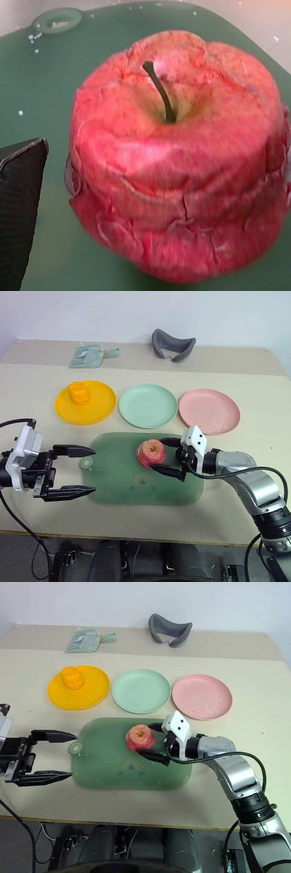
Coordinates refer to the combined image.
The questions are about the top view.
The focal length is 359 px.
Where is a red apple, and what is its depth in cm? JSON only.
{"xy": [179, 151], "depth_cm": 8.7}
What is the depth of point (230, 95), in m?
0.095
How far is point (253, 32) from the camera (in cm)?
23.0
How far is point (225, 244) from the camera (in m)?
0.096
